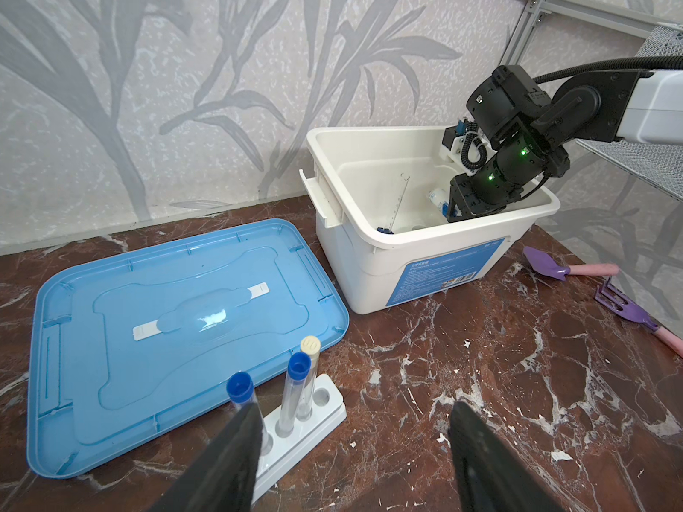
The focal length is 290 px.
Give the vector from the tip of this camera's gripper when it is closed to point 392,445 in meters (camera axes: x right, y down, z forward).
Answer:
(0.055, 0.152, 0.233)

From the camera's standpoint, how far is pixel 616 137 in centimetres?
26.8

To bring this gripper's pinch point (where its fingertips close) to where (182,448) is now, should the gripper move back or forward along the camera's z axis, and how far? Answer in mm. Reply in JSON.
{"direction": "forward", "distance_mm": 206}

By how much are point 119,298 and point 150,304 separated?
38 mm

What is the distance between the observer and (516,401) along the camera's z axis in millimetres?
380

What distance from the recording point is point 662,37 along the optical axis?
1.470 ft

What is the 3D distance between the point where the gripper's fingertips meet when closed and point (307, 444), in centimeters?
25.6

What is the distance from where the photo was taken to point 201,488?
2.51 inches

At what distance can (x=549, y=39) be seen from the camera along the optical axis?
1.991ft

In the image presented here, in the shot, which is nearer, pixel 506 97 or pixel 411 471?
pixel 411 471

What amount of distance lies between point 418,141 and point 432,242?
0.812ft

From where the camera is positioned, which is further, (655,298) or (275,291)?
(655,298)

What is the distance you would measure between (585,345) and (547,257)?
17.8 cm

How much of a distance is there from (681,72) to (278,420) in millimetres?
461

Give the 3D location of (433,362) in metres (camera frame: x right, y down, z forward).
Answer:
(0.131, 0.140, 0.400)

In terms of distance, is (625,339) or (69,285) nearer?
(69,285)

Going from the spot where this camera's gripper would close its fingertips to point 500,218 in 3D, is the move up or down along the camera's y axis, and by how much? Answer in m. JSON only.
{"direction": "up", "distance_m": 0.094}

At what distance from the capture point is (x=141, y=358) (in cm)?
34.6

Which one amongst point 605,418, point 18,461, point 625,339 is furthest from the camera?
point 625,339

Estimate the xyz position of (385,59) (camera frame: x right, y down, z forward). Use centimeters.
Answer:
(8.5, -35.2, 54.6)

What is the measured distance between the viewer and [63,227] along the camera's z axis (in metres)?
0.467

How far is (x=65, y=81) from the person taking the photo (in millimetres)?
365

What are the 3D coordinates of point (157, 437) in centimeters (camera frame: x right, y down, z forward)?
(-18.7, 17.3, 30.4)

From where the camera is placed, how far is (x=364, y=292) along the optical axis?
1.254ft

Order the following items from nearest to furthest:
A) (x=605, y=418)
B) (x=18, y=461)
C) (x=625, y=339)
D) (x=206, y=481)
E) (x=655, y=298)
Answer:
(x=206, y=481), (x=18, y=461), (x=605, y=418), (x=625, y=339), (x=655, y=298)

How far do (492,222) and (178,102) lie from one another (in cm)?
46.8

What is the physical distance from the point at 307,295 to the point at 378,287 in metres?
0.117
